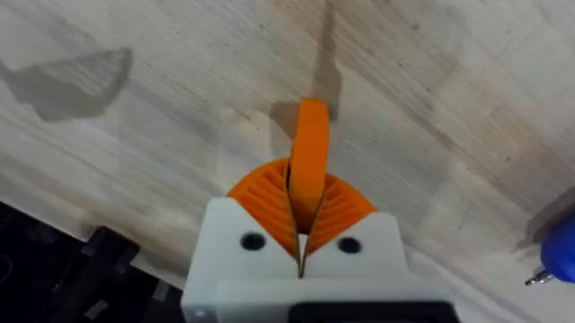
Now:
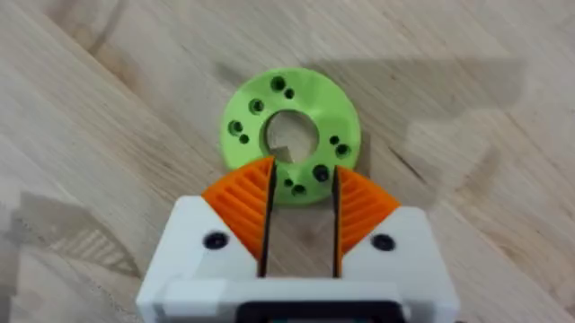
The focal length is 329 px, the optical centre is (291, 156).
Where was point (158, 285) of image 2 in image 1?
on the gripper
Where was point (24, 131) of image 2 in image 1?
out of view
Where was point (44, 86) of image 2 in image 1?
out of view
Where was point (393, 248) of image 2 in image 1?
on the gripper
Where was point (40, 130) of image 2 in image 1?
out of view
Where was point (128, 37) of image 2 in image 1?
out of view
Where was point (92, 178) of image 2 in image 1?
out of view
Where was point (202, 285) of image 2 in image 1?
on the gripper
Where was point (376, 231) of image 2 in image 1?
on the gripper
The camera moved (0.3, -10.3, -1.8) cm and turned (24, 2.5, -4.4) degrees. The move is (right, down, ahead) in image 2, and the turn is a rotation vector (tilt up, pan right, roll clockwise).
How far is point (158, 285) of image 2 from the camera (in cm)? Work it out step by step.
In image 1: it moves with the camera, so can't triangulate
Estimated depth ≈ 10.9 cm
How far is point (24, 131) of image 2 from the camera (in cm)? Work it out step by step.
In image 1: out of view, so can't triangulate
Estimated depth ≈ 24.3 cm
